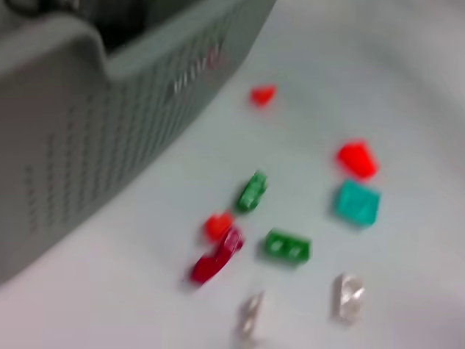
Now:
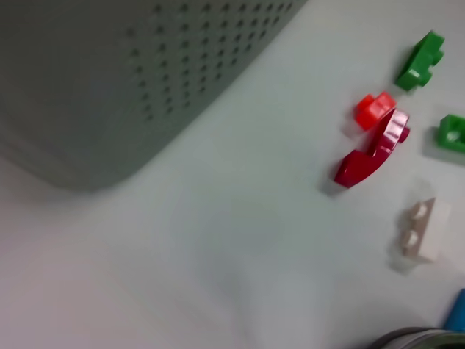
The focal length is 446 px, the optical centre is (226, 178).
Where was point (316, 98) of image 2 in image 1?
[176, 216]
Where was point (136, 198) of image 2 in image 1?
[15, 301]
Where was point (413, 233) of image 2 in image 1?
[249, 320]
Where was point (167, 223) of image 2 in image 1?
[43, 322]
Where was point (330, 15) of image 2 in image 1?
[186, 154]
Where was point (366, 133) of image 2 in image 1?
[215, 242]
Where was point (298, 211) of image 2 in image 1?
[159, 308]
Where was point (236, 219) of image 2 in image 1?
[106, 316]
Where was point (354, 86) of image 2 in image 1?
[205, 207]
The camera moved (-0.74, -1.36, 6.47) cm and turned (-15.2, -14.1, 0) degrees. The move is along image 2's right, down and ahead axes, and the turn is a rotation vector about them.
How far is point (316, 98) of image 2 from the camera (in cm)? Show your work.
Same point in image 1: (176, 216)
Lens distortion: small
With the camera's turn undone = (176, 216) rotated by (15.2, 14.1, 0) degrees = (287, 96)
Parallax in x = 287 - 316 = -29 px
Pixels from centre = 287 - 226 = 61 px
Depth = (focal length · move right - pixels from centre · move ahead) / parallax = (446 · (-0.74) - 61 · 6.47) / (-29) = (-330.04 - 394.67) / (-29) = -724.71 / (-29) = 25.0 cm
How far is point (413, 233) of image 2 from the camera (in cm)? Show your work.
Same point in image 1: (249, 320)
Lens distortion: small
With the camera's turn undone = (249, 320) rotated by (15.2, 14.1, 0) degrees = (360, 200)
Parallax in x = 360 - 413 = -53 px
Pixels from centre = 360 - 226 = 134 px
Depth = (focal length · move right - pixels from centre · move ahead) / parallax = (446 · (-0.74) - 134 · 6.47) / (-53) = (-330.04 - 866.98) / (-53) = -1197.02 / (-53) = 22.6 cm
